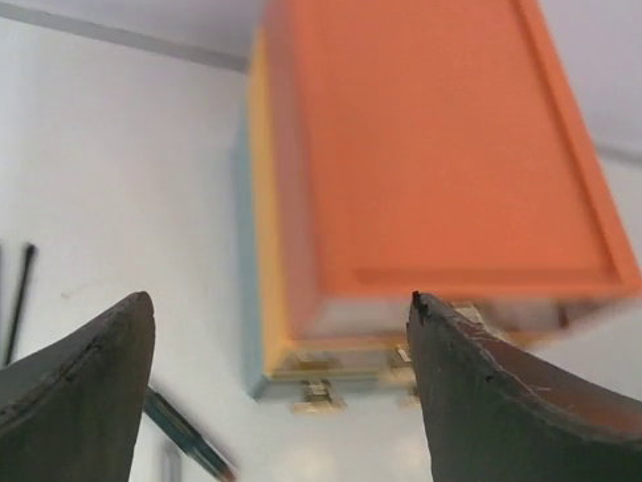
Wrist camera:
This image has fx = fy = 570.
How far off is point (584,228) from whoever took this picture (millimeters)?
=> Approximately 294 millimeters.
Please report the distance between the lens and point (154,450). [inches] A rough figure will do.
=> Estimated at 15 inches.
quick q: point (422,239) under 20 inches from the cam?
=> Yes
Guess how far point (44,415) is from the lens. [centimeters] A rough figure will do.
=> Point (44,415) sits about 8 centimeters away.
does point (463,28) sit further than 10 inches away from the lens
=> Yes
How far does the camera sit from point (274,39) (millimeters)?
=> 344 millimeters from the camera.
